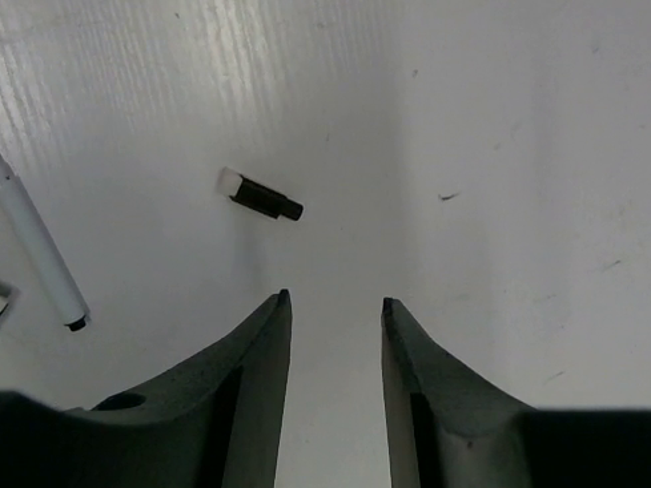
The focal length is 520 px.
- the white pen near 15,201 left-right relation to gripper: left
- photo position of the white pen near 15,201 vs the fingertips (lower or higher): higher
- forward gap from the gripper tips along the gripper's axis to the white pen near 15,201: 2.6 in
